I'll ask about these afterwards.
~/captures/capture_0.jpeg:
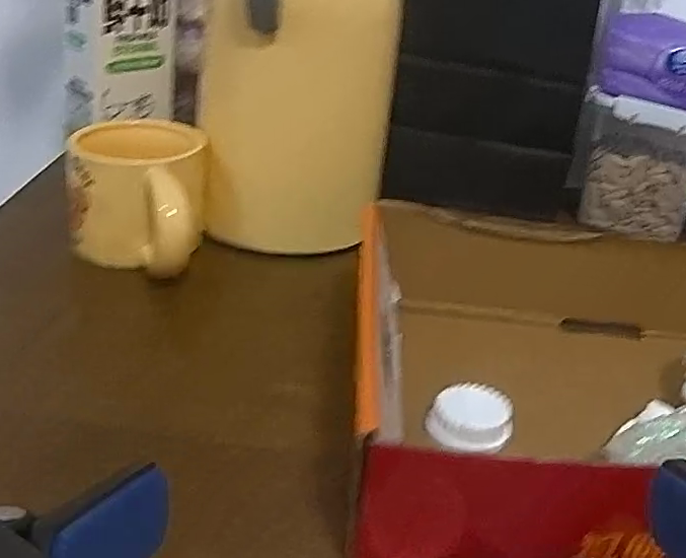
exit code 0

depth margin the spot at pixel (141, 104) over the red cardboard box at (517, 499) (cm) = 32.9
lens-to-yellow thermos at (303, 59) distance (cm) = 47.2
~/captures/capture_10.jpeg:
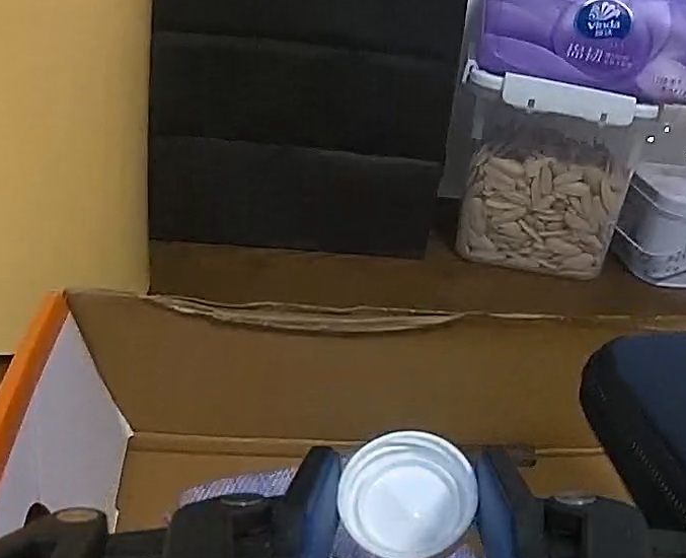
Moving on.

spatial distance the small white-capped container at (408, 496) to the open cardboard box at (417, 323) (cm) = 14.2
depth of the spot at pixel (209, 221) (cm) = 46.3
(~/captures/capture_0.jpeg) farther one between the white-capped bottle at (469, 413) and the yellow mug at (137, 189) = yellow mug
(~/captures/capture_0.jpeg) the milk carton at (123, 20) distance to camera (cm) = 54.4
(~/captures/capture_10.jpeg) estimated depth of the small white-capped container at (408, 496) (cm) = 13.4
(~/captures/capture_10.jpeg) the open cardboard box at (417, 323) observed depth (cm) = 27.4
